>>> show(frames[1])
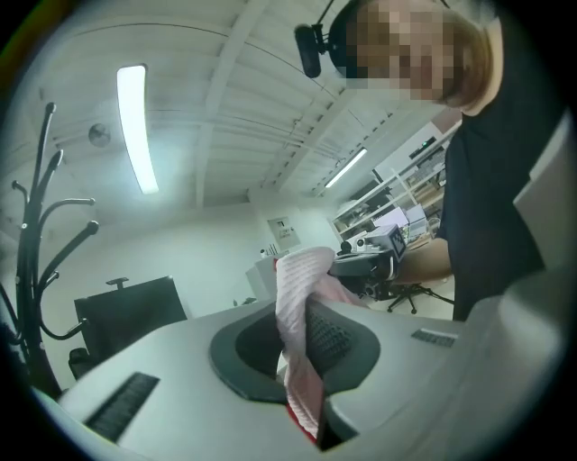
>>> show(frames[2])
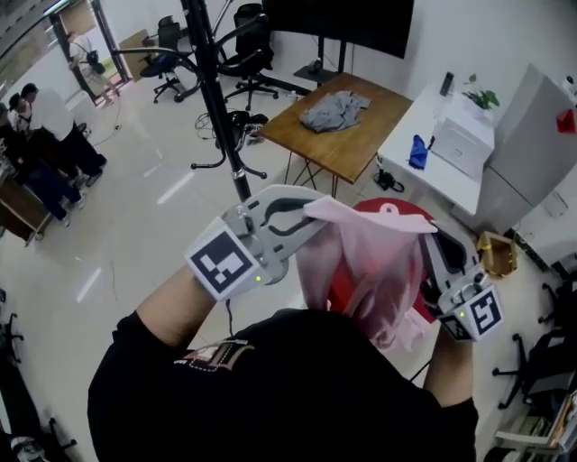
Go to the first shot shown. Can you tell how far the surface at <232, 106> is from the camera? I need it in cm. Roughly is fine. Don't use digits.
One hundred five centimetres
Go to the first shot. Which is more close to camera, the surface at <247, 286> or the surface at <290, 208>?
The surface at <247, 286>
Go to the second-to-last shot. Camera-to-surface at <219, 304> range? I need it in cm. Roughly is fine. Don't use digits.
One hundred fifty-four centimetres
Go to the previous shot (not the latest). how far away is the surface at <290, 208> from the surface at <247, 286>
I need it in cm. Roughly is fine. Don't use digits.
One hundred seventy-four centimetres
